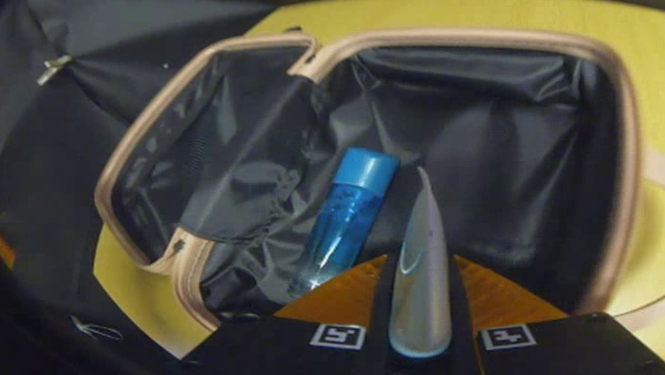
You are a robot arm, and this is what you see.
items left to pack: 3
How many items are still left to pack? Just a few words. 3 items
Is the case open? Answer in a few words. Yes, it's open.
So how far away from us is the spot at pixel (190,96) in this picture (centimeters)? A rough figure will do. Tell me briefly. About 33cm from the camera.
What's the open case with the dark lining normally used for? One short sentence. It's used for storing and carrying small personal items.
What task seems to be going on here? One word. Packing
